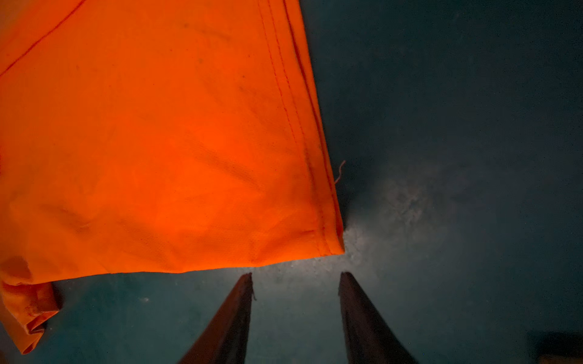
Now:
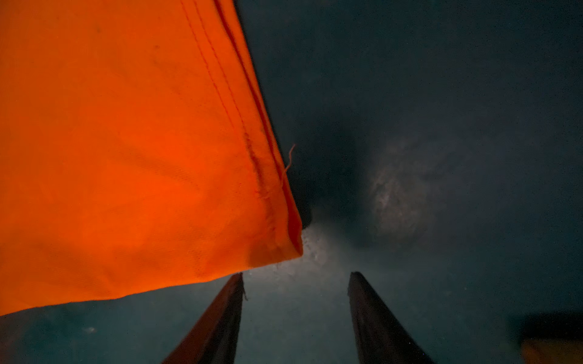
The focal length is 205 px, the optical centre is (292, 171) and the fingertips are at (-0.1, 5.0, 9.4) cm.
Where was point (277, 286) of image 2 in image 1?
[314, 279]
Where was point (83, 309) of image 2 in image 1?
[142, 281]
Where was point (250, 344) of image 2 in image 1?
[285, 330]
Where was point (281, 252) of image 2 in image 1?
[328, 248]
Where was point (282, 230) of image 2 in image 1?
[329, 229]
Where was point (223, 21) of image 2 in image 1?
[299, 62]
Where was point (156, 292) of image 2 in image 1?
[214, 271]
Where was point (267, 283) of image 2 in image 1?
[306, 276]
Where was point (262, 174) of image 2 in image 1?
[316, 182]
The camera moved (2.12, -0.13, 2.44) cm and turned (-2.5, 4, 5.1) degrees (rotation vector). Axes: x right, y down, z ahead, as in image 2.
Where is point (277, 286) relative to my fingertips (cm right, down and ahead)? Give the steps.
In image 1: (314, 279)
Lens distortion: small
Without the rotation = (314, 279) rotated by (2.5, -4, -5.1) degrees = (308, 266)
Disparity in x = 308 - 277 = 31 px
Pixels from centre = 308 - 292 = 16 px
Depth = (focal length × move right - pixels from centre × move ahead) / disparity = (205 × 2.12 - 16 × 2.44) / 31 = (434.6 - 39.04) / 31 = 395.56 / 31 = 12.8 cm
Right of the camera ≈ -0.9 cm
Down from the camera ≈ 6.8 cm
From the fingertips = (right, down, depth) - fingertips = (-0.9, 6.8, 12.8) - (-0.1, 5.0, 9.4) = (-0.8, 1.8, 3.4) cm
Between the fingers? no
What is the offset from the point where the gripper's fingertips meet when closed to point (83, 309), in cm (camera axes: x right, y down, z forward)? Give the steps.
In image 1: (142, 281)
Lens distortion: small
Without the rotation = (142, 281) rotated by (2.5, -4, -5.1) degrees = (133, 289)
Disparity in x = 133 - 83 = 50 px
Pixels from centre = 133 - 292 = -159 px
Depth = (focal length × move right - pixels from centre × move ahead) / disparity = (205 × 2.12 - (-159) × 2.44) / 50 = (434.6 - (-387.96)) / 50 = 822.56 / 50 = 16.5 cm
Right of the camera ≈ -16.8 cm
Down from the camera ≈ 10.5 cm
From the fingertips = (right, down, depth) - fingertips = (-16.8, 10.5, 16.5) - (-0.1, 5.0, 9.4) = (-16.7, 5.5, 7.1) cm
Between the fingers? no
